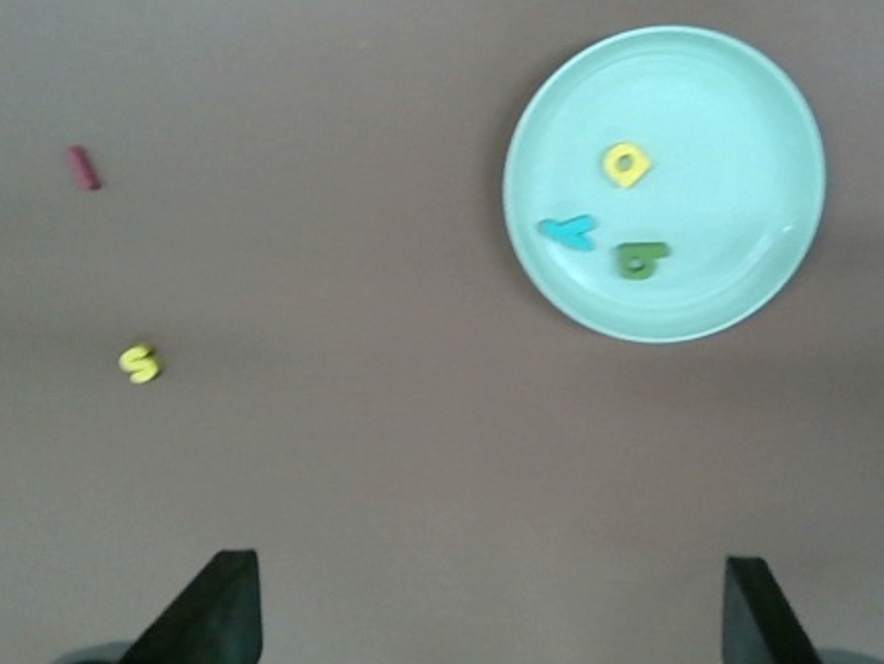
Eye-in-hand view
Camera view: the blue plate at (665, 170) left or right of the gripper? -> right
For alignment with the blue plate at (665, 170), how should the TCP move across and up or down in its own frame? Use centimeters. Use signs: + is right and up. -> [8.7, 9.4]
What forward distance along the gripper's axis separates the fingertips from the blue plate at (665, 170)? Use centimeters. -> 35.5
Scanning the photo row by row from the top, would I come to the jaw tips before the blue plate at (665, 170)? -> no
